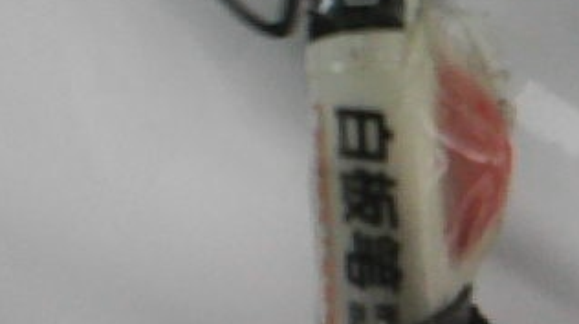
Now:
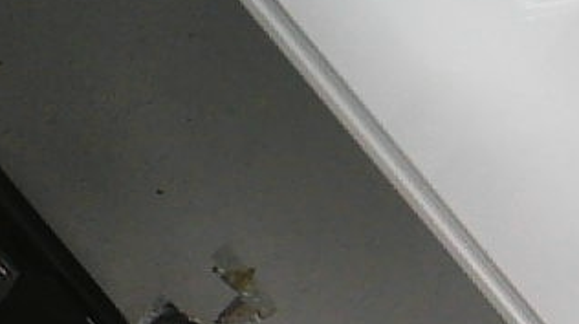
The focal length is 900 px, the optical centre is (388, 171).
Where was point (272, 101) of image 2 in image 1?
out of view
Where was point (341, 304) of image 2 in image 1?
out of view
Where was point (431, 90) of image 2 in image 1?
out of view
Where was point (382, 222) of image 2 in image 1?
out of view
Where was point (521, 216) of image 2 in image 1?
out of view
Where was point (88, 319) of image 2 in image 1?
out of view
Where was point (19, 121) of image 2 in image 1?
out of view
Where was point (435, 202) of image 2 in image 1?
out of view
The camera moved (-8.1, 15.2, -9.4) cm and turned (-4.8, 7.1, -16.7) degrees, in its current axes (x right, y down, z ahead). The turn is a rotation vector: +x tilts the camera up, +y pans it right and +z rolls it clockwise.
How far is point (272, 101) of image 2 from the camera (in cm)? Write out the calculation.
Same point in image 1: out of view, so can't triangulate
Estimated depth ~ 108.9 cm
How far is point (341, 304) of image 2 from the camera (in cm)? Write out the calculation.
Same point in image 1: out of view, so can't triangulate
Estimated depth ~ 108.2 cm
